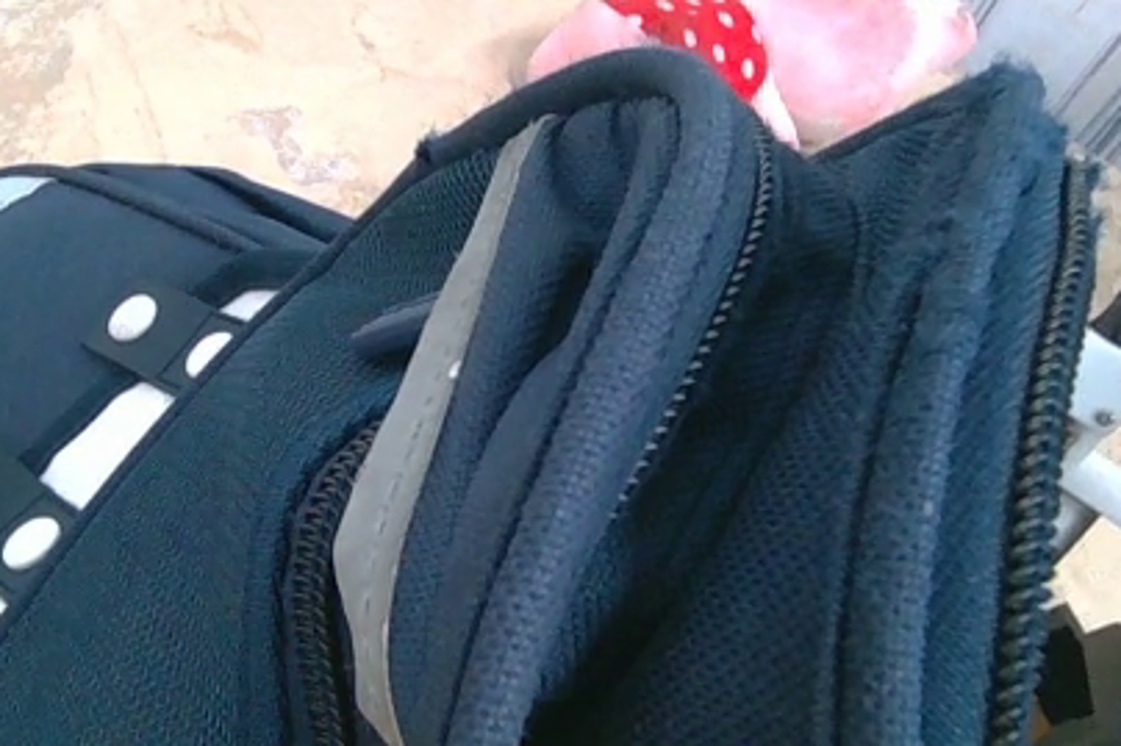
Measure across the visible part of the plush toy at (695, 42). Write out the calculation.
True size: about 21.3 cm
Endpoints: (542, 42), (972, 42)
Apparent size = 972 - 542 = 430 px
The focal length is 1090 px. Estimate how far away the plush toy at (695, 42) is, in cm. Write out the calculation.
Distance from the camera = focal length * true size / apparent size = 1090 * 21.3 / 430 = 54.0 cm
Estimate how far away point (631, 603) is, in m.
0.091
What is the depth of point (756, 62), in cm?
51.3
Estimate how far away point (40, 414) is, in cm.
30.2
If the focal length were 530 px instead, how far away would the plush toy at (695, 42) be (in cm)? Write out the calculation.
Distance from the camera = focal length * true size / apparent size = 530 * 21.3 / 430 = 26.3 cm
